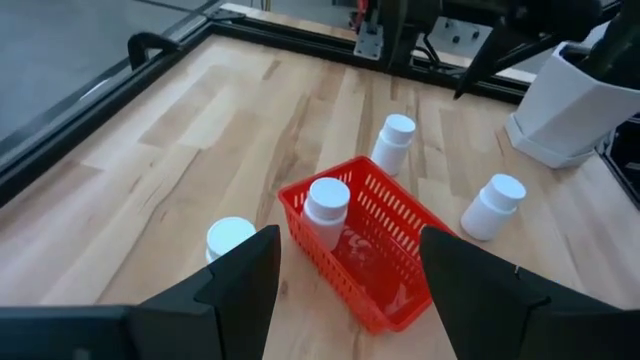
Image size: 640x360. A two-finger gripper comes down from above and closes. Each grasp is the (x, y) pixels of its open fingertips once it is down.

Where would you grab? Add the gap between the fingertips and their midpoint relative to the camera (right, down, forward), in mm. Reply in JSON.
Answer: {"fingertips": [[468, 189], [519, 223]], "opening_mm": 61, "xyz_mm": [185, 25, 350]}

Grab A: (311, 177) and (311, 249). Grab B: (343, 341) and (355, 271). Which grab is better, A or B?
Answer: B

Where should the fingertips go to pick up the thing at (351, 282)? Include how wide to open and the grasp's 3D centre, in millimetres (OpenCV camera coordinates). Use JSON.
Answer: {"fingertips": [[264, 202], [357, 216]], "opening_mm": 87, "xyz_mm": [-11, 25, 303]}

